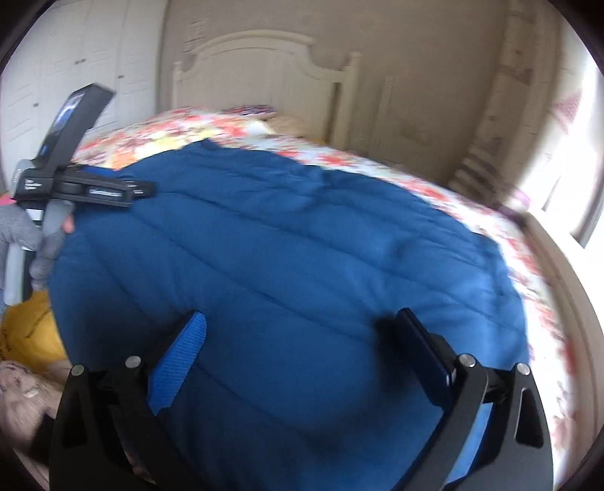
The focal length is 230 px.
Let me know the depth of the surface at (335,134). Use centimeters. I'd estimate 113.7 cm.
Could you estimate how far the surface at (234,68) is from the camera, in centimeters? Roughly 114.7 cm.
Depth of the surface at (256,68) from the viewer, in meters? 1.097 m from the camera.
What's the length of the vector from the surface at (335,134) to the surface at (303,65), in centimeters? About 45.2 cm, straight-line.
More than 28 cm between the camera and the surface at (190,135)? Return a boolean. True
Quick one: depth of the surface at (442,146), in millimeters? Estimated at 945 mm.
